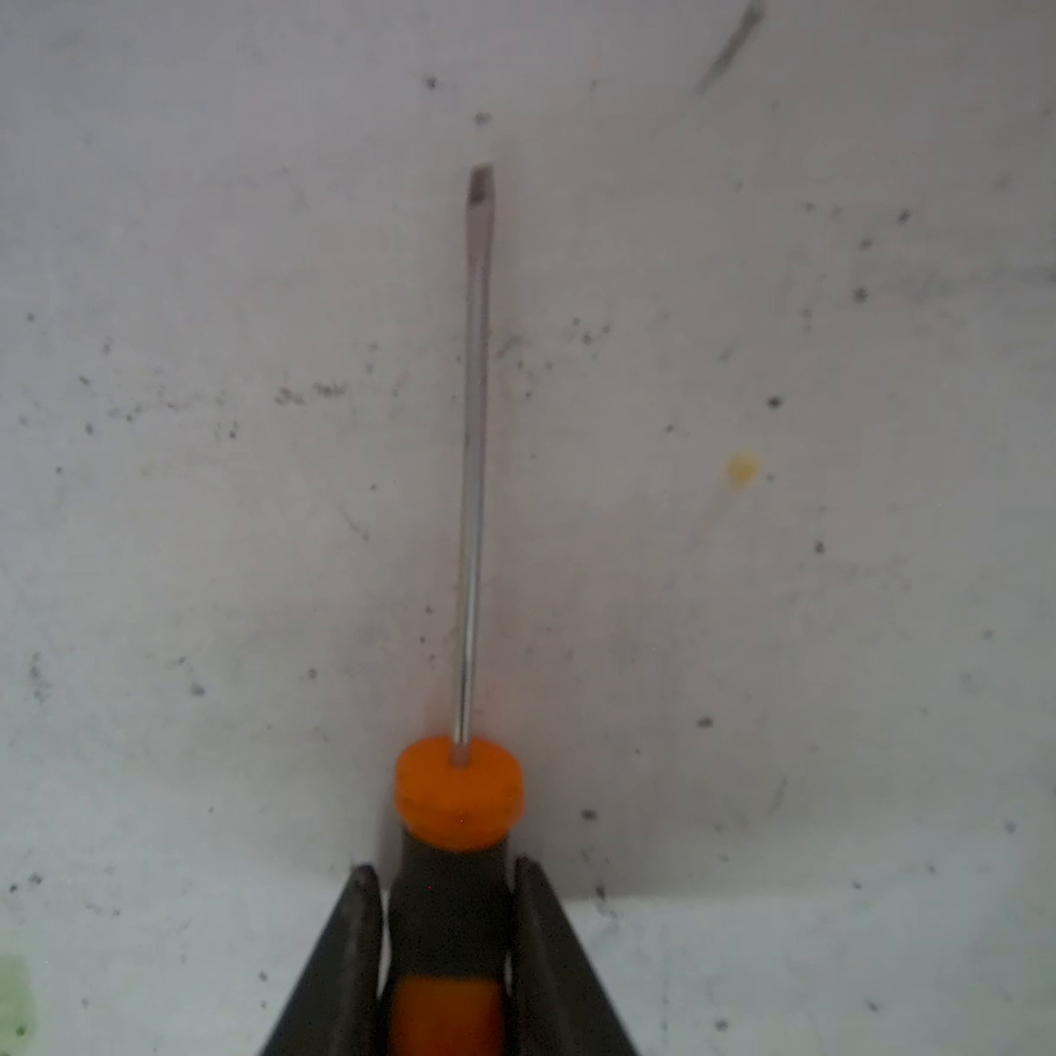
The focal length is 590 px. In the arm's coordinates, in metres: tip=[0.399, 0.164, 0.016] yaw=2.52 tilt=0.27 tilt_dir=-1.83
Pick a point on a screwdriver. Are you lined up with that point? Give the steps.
Screwdriver: pixel (458, 795)
Where the gripper would land: (438, 892)
Gap right in the picture ≈ 0.003 m
Gap up in the picture ≈ 0.020 m
Picture right, in the arm's axes = (cos(yaw), sin(yaw)) = (cos(2.52), sin(2.52)) = (-0.813, 0.582)
Picture up, in the arm's axes = (-sin(yaw), cos(yaw)) = (-0.582, -0.813)
Move = gap right * picture right + gap up * picture up = 0.003 * (-0.813, 0.582) + 0.020 * (-0.582, -0.813) = (-0.014, -0.015) m
Goal = tip + move = (0.399, 0.164) + (-0.014, -0.015) = (0.385, 0.149) m
Distance to move = sqrt((-0.014)^2 + (-0.015)^2) = 0.021 m
Lined up (within 0.02 m)? 0.021 >= 0.02, so no
